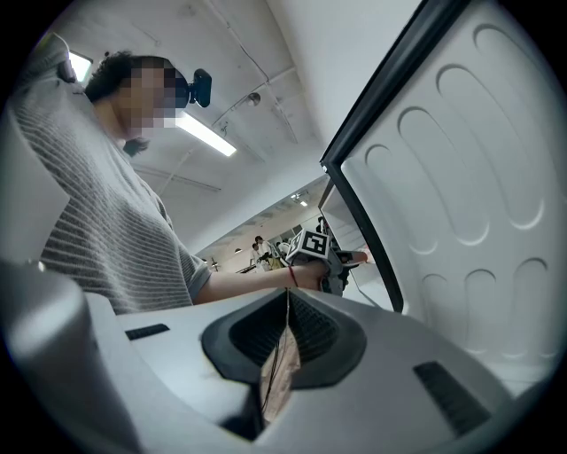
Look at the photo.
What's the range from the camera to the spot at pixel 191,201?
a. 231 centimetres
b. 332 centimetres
b
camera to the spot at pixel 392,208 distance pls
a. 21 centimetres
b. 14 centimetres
b
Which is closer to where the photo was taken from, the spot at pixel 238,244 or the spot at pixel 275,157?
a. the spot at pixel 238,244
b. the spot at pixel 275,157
b
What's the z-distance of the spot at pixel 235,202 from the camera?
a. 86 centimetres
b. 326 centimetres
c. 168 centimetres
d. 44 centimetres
b
